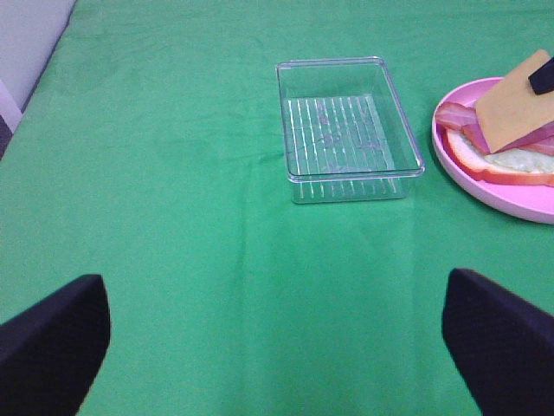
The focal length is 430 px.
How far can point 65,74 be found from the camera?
59.6cm

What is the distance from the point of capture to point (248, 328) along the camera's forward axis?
364mm

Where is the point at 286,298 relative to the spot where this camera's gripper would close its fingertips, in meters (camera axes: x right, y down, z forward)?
(0.011, 0.066, 0.260)

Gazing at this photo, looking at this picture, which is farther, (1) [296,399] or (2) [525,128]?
(2) [525,128]

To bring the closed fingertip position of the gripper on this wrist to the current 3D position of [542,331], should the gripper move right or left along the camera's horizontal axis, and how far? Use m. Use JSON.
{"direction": "right", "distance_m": 0.053}

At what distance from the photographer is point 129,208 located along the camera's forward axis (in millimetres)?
447

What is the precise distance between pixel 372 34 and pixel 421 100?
164 millimetres

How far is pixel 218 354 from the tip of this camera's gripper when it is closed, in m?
0.256

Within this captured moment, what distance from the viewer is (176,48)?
2.085ft

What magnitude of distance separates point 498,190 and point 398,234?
0.400 ft

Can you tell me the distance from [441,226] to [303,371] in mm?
199

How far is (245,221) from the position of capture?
435 mm

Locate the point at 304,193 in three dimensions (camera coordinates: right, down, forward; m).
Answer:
(0.030, 0.005, 0.441)

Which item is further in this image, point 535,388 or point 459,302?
point 459,302

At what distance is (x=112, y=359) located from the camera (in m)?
0.350

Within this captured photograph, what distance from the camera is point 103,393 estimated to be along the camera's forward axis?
33.3cm

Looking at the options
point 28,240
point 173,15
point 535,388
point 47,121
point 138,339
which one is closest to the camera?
point 535,388

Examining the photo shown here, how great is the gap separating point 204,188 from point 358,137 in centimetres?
19.3

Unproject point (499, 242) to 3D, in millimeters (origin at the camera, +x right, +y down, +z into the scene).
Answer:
(216, 51, 416)

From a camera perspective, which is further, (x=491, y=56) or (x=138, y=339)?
(x=491, y=56)

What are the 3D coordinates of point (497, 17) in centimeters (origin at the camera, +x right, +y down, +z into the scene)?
(35.0, -27.0, 68.0)

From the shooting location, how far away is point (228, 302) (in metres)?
0.379

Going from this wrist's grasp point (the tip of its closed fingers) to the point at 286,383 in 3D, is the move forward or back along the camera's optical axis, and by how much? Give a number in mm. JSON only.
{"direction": "forward", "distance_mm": 215}

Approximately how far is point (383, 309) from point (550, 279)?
15.7 centimetres

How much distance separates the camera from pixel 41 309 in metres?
0.095

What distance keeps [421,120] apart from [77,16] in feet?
1.842

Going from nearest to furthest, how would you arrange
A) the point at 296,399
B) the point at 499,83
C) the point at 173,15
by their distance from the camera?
1. the point at 296,399
2. the point at 499,83
3. the point at 173,15
